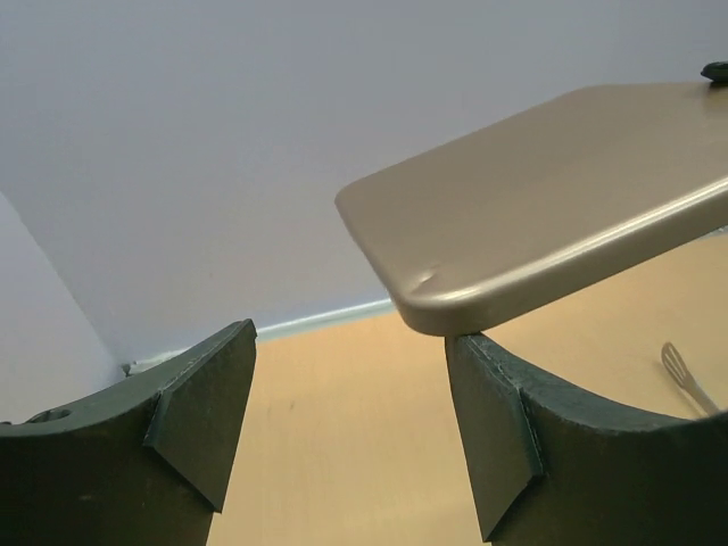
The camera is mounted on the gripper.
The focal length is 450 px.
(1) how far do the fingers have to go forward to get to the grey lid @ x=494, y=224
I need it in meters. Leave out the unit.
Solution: 0.035
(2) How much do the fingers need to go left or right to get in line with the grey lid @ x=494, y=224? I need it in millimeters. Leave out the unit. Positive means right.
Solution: 52
